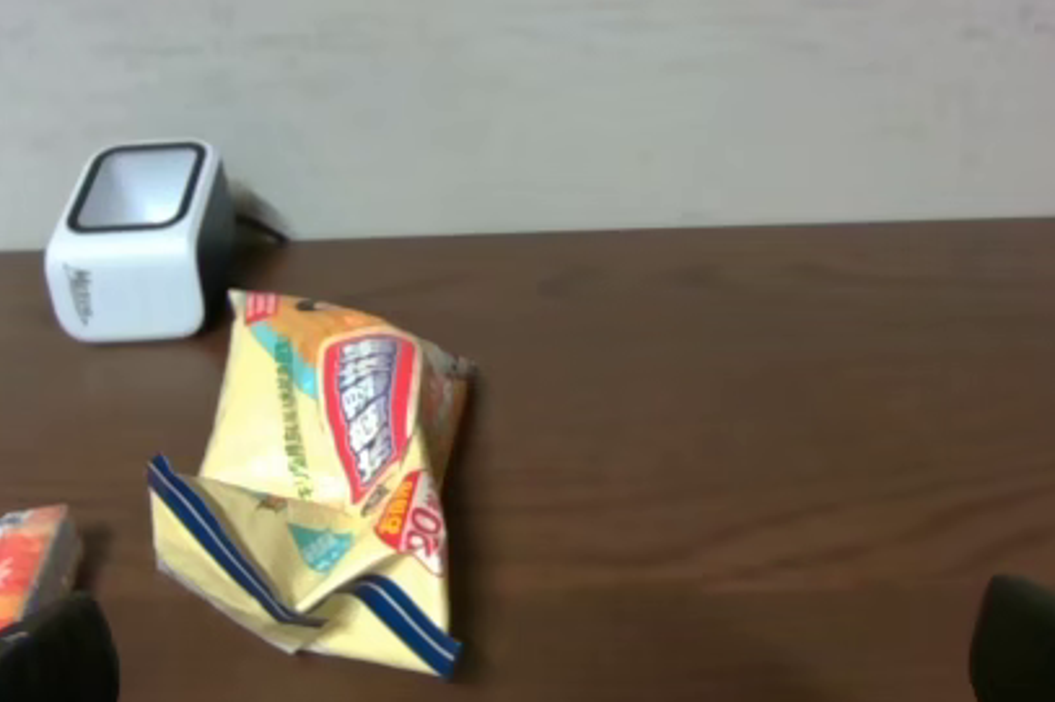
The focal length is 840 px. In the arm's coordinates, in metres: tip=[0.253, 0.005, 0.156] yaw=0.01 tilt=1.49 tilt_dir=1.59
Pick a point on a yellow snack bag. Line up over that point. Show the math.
Yellow snack bag: pixel (296, 534)
Going straight down, the gripper lands: below the image
Error right in the image ~ -0.085 m
Error up in the image ~ 0.152 m
Image right, in the arm's axes = (cos(yaw), sin(yaw)) = (cos(0.01), sin(0.01)) = (1.000, 0.010)
Image up, in the arm's axes = (-sin(yaw), cos(yaw)) = (-0.010, 1.000)
Move = error right * image right + error up * image up = -0.085 * (1.000, 0.010) + 0.152 * (-0.010, 1.000) = (-0.087, 0.151) m
Target = tip + move = (0.253, 0.005) + (-0.087, 0.151) = (0.166, 0.156) m
Length of the move = sqrt((-0.087)**2 + 0.151**2) = 0.174 m
Lined up before the move (within 0.02 m)? 0.174 >= 0.02, so no
